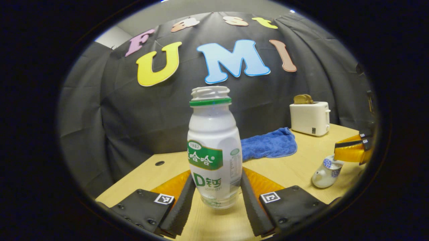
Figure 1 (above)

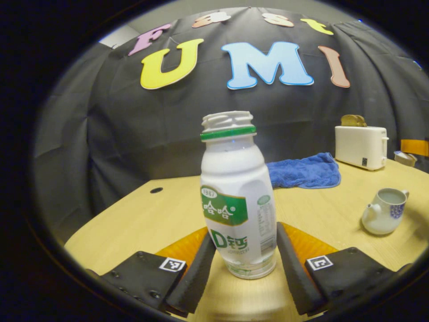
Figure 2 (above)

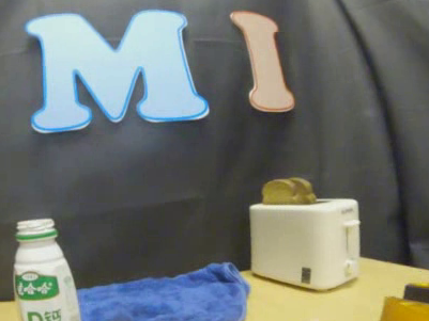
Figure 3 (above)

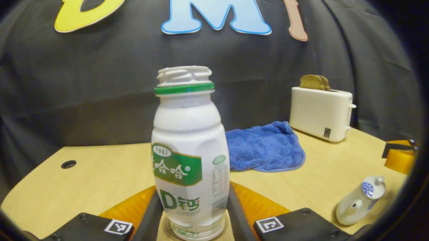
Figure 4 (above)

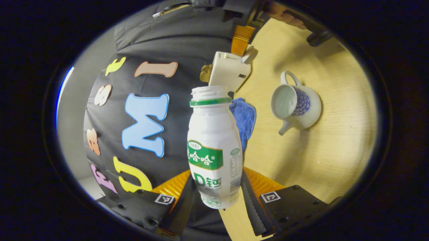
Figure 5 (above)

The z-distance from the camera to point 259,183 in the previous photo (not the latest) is twenty-six centimetres.
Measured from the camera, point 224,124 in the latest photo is nine centimetres away.
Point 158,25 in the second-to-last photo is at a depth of thirty-four centimetres.
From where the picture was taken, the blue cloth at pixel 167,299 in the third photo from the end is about forty-nine centimetres away.
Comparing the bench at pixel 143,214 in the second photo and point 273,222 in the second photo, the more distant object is the bench at pixel 143,214 in the second photo.
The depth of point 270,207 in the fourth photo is eight centimetres.
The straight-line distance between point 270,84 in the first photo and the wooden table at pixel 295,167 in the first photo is forty-eight centimetres.
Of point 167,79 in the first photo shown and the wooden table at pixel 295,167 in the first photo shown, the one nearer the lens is the wooden table at pixel 295,167 in the first photo shown.
